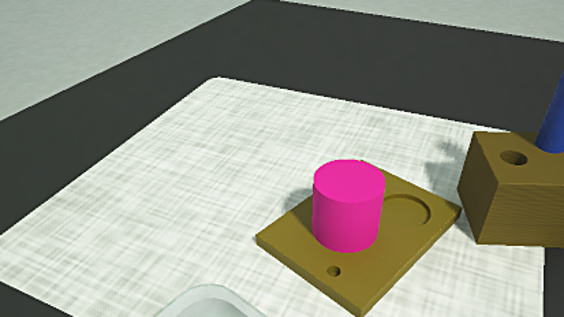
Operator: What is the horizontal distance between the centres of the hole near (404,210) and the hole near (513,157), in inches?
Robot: approximately 3 inches
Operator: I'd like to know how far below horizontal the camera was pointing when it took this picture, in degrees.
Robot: approximately 35 deg
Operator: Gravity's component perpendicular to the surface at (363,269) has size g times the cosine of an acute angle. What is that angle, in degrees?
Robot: approximately 0 deg
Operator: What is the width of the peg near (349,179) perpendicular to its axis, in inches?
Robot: approximately 2 inches
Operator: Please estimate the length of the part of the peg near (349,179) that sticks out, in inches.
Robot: approximately 2 inches
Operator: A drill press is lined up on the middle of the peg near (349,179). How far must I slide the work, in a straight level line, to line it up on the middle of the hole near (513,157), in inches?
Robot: approximately 5 inches
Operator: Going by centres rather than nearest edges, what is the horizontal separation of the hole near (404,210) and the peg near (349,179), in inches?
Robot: approximately 2 inches
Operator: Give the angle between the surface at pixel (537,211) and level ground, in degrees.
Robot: approximately 90 deg
